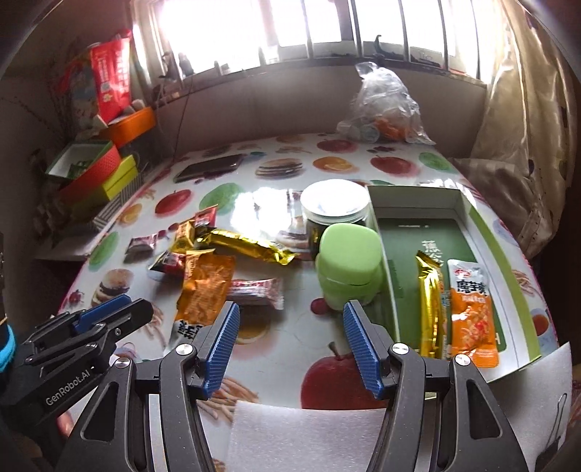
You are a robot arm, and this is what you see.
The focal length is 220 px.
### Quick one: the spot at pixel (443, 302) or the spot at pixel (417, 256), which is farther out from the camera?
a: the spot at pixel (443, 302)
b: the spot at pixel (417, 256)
b

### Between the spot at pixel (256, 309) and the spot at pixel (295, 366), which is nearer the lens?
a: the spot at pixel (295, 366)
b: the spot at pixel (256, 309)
a

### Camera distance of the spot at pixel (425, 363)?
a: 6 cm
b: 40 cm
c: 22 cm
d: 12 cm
a

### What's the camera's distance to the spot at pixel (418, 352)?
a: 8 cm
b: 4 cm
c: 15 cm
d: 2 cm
c

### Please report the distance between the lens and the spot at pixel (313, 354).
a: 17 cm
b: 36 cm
a

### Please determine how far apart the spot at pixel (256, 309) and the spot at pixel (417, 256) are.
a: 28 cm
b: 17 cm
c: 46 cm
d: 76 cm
b

